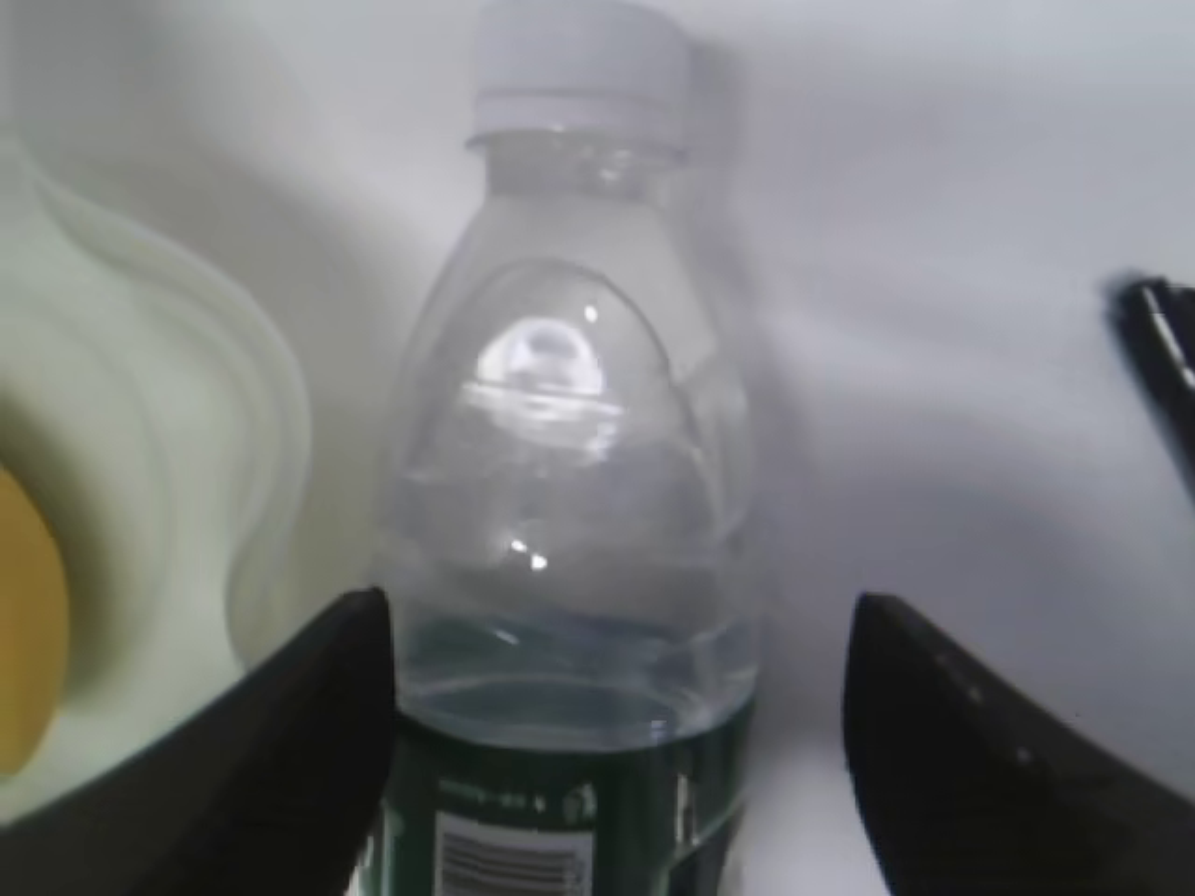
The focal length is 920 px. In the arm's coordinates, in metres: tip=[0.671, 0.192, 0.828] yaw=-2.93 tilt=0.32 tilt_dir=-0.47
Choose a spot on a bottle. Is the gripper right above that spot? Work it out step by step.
Bottle: at (566, 495)
Where the gripper would land: (669, 588)
Error right in the picture ~ -0.017 m
Error up in the picture ~ 0.016 m
Picture right, in the arm's axes = (cos(yaw), sin(yaw)) = (cos(-2.93), sin(-2.93)) = (-0.978, -0.210)
Picture up, in the arm's axes = (-sin(yaw), cos(yaw)) = (0.210, -0.978)
Move = error right * picture right + error up * picture up = -0.017 * (-0.978, -0.210) + 0.016 * (0.210, -0.978) = (0.020, -0.012) m
Target = tip + move = (0.671, 0.192) + (0.020, -0.012) = (0.691, 0.180) m
Distance to move = sqrt(0.020**2 + (-0.012)**2) = 0.023 m
Lined up (within 0.02 m)? 0.023 >= 0.02, so no
